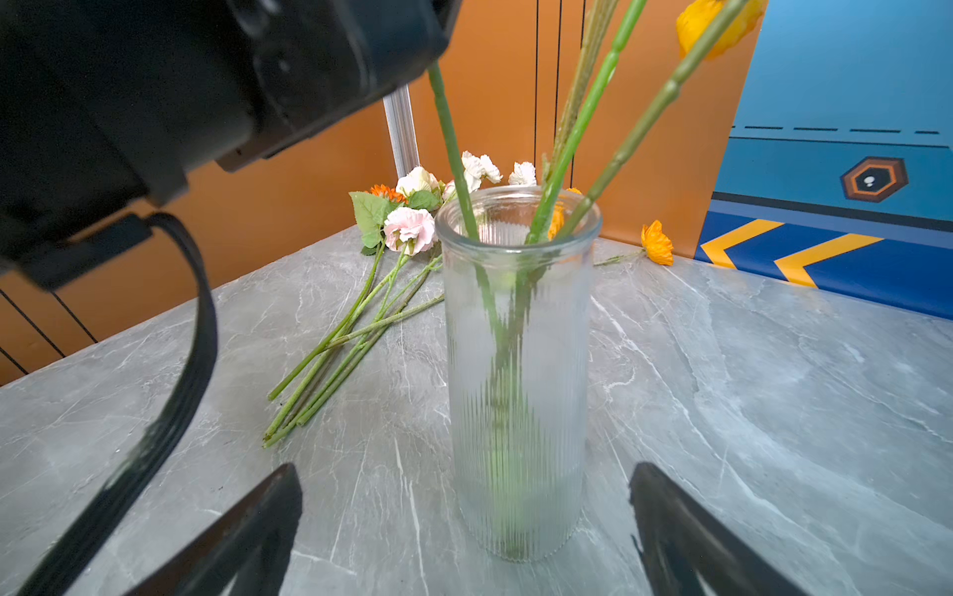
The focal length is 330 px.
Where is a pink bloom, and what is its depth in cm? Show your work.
Location: (408, 224)
Edges: (406, 253), (412, 209)
Size in the image = sqrt((412 - 406)^2 + (253 - 209)^2) = 44 px
True size ≈ 6.3 cm
Distance = focal length * true size / size in the image = 330 * 6.3 / 44 = 47.2 cm
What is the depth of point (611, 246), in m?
0.519
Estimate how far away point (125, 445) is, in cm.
31.2
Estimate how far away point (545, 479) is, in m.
0.178
